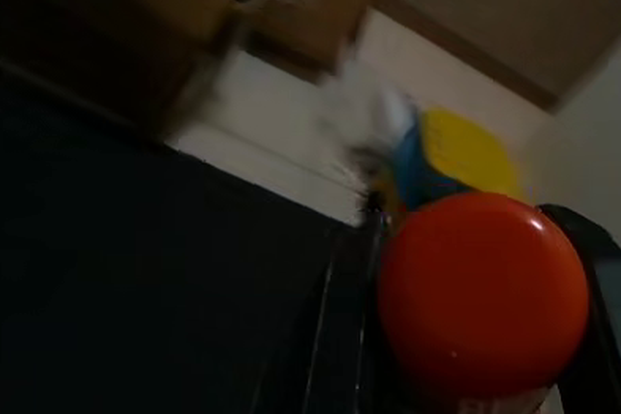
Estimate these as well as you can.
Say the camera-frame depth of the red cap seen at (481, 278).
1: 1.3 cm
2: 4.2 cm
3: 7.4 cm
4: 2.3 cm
3
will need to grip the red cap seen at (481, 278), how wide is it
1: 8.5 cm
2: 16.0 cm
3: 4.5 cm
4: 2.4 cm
4
